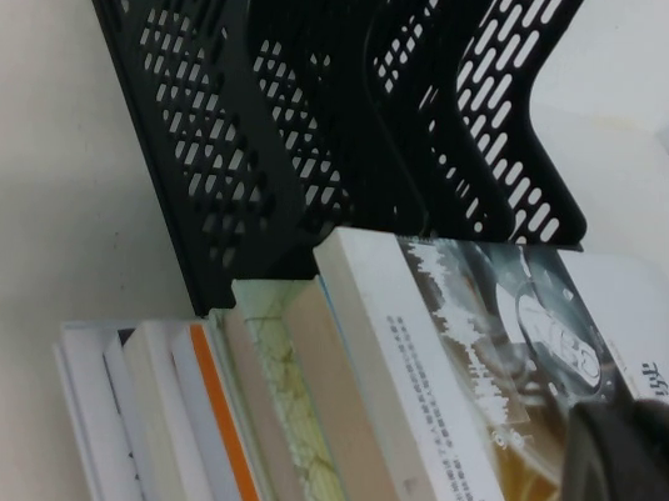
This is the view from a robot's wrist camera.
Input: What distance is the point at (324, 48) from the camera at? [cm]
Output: 49.8 centimetres
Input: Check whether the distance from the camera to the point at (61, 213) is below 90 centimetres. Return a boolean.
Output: true
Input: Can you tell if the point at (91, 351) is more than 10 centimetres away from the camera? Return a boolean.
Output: true
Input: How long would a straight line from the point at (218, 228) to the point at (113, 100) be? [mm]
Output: 127 millimetres
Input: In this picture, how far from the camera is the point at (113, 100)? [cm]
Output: 44.5 centimetres
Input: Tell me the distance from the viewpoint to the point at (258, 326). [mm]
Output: 261 millimetres
